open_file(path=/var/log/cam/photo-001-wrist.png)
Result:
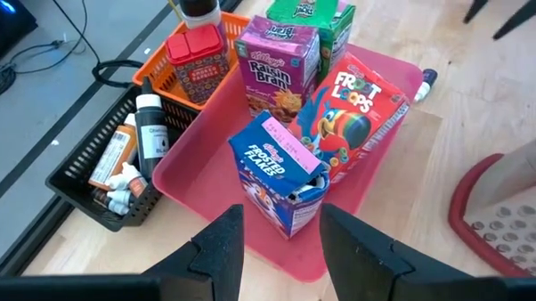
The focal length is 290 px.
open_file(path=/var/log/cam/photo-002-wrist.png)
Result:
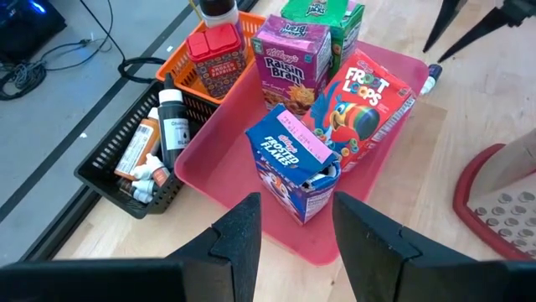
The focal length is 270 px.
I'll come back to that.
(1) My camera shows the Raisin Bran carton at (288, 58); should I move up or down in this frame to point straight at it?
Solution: Up
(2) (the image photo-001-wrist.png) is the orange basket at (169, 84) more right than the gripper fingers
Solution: No
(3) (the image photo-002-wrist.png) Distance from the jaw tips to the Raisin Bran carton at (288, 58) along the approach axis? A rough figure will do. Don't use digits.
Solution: Seven inches
